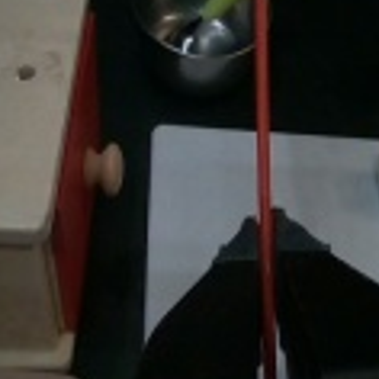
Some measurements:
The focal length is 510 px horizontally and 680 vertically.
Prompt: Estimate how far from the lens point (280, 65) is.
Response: About 450mm from the camera.

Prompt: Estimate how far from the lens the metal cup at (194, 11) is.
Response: About 469mm from the camera.

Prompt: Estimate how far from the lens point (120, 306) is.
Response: About 324mm from the camera.

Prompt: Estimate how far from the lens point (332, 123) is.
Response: About 421mm from the camera.

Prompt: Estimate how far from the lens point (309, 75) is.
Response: About 448mm from the camera.

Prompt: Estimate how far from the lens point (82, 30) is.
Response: About 287mm from the camera.

